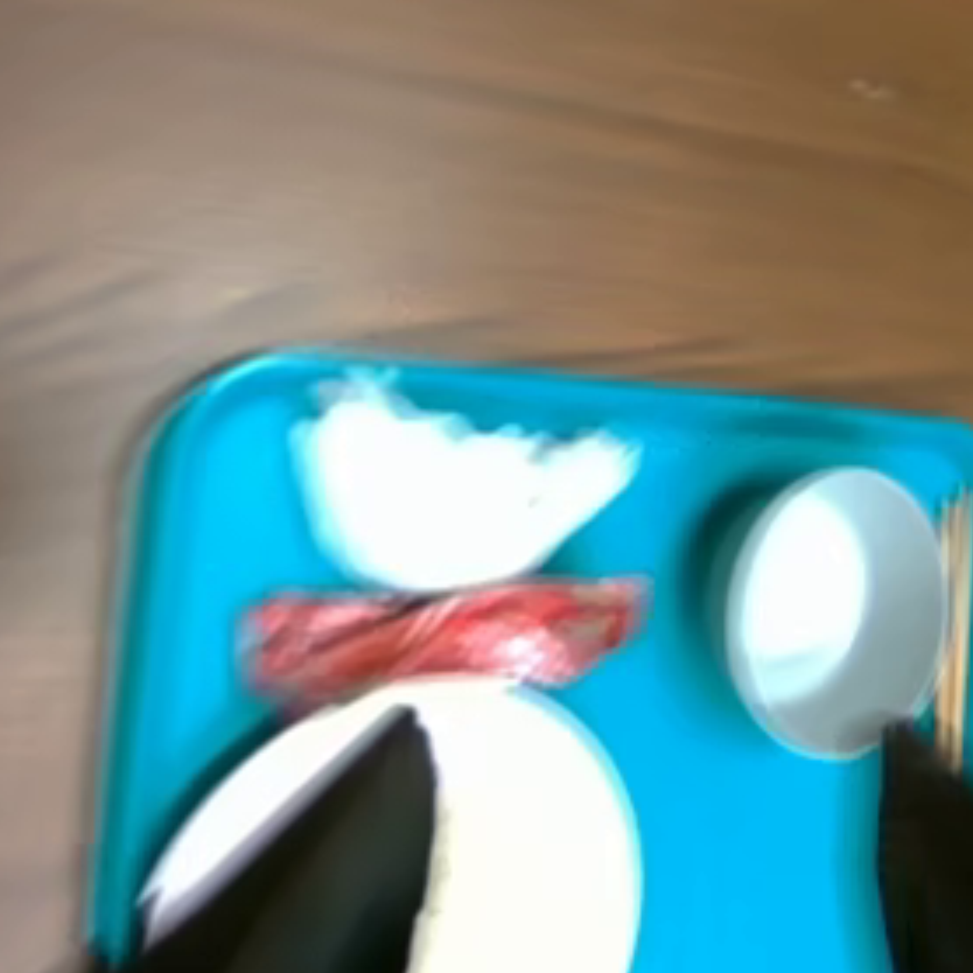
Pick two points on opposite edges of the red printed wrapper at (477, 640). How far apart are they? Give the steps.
Physical size ~ 13.6 cm
Endpoints: (246, 653), (631, 632)
Size in pixels = sqrt((631 - 246)**2 + (653 - 632)**2) = 386 px
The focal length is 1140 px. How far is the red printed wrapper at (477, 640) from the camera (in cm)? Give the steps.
Distance = focal length * physical size / size in pixels = 1140 * 13.6 / 386 = 40.2 cm
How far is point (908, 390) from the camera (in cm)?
56.8
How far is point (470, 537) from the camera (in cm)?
40.7
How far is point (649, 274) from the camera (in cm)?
48.8
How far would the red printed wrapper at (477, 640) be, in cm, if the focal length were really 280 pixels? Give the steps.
Distance = focal length * physical size / size in pixels = 280 * 13.6 / 386 = 9.9 cm
